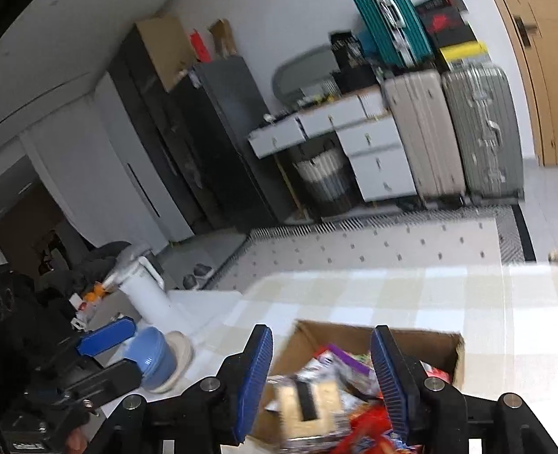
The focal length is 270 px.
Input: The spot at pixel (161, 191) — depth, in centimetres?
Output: It's 336.9 centimetres away.
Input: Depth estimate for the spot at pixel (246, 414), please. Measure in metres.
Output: Somewhere near 0.068 metres.
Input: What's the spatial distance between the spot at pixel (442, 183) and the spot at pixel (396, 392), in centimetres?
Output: Looks like 179.3 centimetres.
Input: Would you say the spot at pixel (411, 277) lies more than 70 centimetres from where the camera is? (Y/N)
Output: N
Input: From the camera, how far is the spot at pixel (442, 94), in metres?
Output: Looks like 1.211 metres.
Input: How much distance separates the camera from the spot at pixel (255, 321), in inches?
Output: I'd estimate 22.4 inches.
